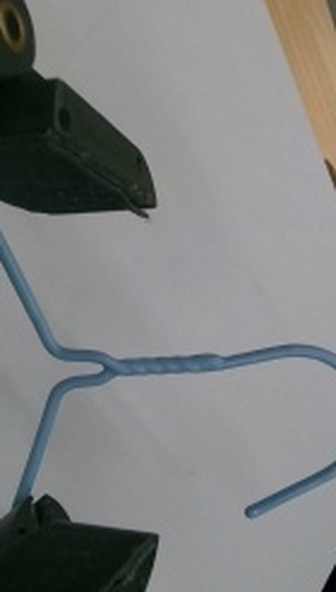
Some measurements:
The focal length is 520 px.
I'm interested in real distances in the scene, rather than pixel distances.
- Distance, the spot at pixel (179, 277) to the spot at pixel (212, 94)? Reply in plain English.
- Best guess: 4.1 in.
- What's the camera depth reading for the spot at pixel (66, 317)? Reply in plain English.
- The camera is 9.6 in from the spot at pixel (66, 317).
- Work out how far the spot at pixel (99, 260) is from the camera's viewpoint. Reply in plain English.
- 10.0 in or so.
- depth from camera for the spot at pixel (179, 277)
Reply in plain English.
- About 11.4 in from the camera.
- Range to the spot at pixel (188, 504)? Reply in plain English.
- Estimated at 12.1 in.
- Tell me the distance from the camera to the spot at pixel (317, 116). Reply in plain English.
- The depth is 15.5 in.
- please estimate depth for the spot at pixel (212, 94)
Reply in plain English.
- 11.6 in.
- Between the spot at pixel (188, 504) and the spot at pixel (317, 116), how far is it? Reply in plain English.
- Roughly 11.4 in.
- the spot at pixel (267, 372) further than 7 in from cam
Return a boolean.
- True
